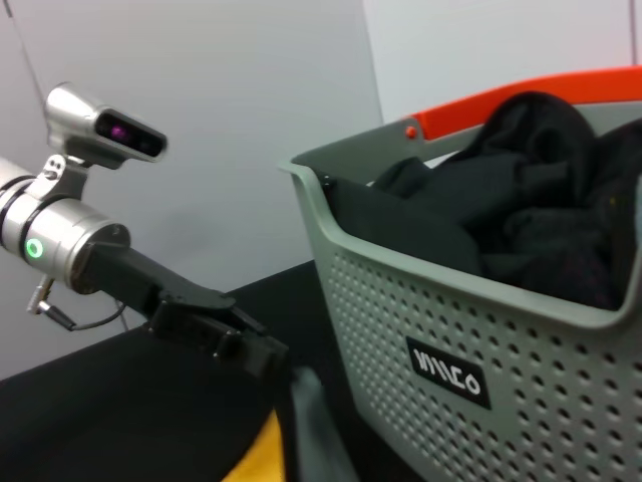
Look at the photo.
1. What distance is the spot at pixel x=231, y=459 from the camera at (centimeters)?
42.4 centimeters
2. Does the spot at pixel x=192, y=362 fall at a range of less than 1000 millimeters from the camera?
yes
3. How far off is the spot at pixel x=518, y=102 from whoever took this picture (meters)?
0.476 meters
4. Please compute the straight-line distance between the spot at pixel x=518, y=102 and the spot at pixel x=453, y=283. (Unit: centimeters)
28.1 centimeters
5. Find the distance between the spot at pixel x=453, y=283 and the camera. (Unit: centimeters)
24.3 centimeters
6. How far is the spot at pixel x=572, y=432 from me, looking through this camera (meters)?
0.225 meters
